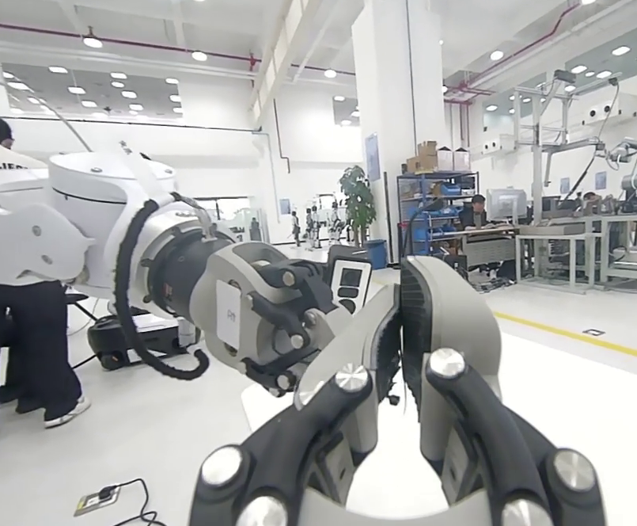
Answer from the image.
Camera-to-point at <440, 374> range? I need it in m. Just the number.
Answer:
0.08
Determine the distance from the point at <540, 287> to the point at <145, 10>. I need it in m. Just the number.
Answer:
7.40
What's the distance to the point at <202, 36> from the camera position? I need it in m. Just the number.
Answer:
7.41
Report the depth value at the point at <429, 280>. I need it in m. Just the number.
Answer:
0.10
Which of the point at <512, 24> and the point at <190, 117> is the camera farther from?
Answer:
point at <190, 117>
For the point at <540, 287> and the point at <145, 10>, whose distance to the camera is larger?
Answer:
point at <145, 10>
